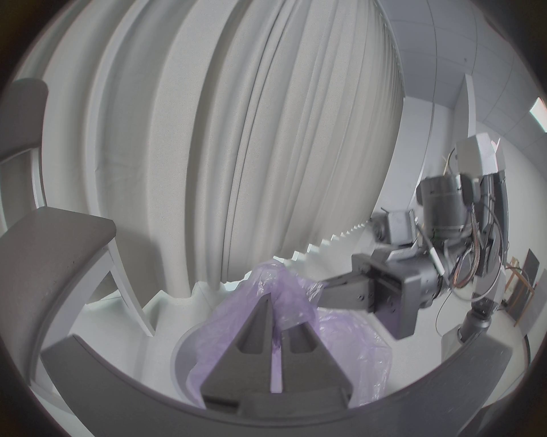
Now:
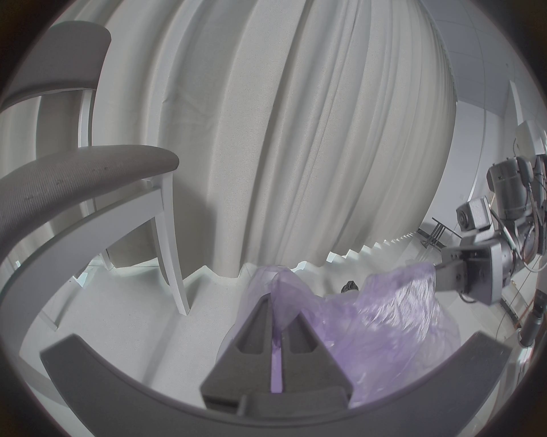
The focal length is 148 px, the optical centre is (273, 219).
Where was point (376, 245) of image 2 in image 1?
[323, 242]
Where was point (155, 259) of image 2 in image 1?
[118, 291]
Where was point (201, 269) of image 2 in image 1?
[158, 294]
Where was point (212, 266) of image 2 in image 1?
[167, 290]
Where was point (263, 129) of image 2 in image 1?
[184, 175]
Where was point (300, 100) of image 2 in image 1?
[219, 136]
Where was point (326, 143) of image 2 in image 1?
[247, 172]
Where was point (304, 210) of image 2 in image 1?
[237, 232]
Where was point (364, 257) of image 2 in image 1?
[312, 256]
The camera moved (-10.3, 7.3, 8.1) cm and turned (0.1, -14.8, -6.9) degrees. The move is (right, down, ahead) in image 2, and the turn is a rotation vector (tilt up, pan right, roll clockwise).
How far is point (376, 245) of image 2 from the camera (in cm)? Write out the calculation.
Same point in image 1: (323, 242)
Lens distortion: too large to triangulate
Depth ≈ 115.0 cm
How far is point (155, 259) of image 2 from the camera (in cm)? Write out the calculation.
Same point in image 1: (118, 291)
Lens distortion: too large to triangulate
Depth ≈ 48.1 cm
